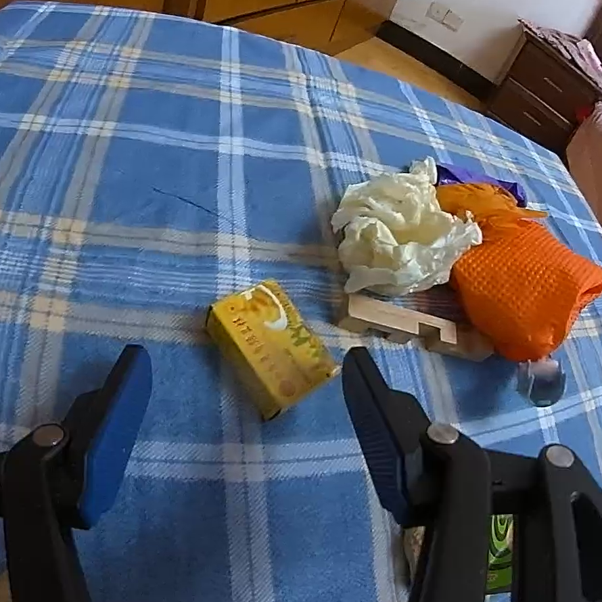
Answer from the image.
the yellow packet major axis length (centimetres):
4.0
the yellow packet/the blue plaid cloth farther from lens:
blue plaid cloth
the yellow packet real width (centimetres):
2.7
the orange bag near (x=521, y=286) depth (centimetres):
14.5
dist the orange bag near (x=521, y=286) to the yellow packet near (x=255, y=326) (centimetres):
11.1
